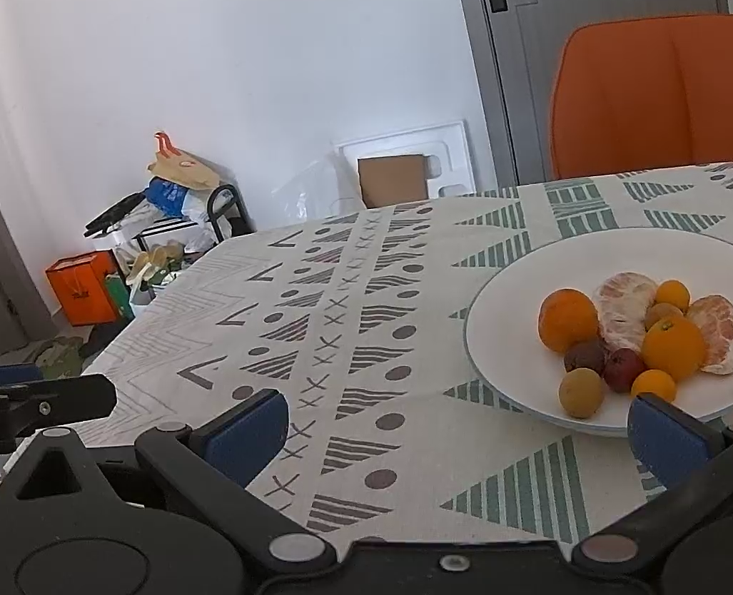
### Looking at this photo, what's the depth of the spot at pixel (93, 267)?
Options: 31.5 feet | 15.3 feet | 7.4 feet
7.4 feet

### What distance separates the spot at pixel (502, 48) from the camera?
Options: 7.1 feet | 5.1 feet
5.1 feet

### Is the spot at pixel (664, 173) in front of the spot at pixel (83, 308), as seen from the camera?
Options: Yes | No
Yes

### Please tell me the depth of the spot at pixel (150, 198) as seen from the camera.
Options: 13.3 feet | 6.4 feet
6.4 feet

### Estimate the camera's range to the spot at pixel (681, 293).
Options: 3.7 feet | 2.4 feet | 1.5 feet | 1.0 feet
1.0 feet

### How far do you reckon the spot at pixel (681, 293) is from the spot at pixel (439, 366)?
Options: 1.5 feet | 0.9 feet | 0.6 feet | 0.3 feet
0.6 feet

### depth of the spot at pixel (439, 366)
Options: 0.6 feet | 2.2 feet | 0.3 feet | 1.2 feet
1.2 feet

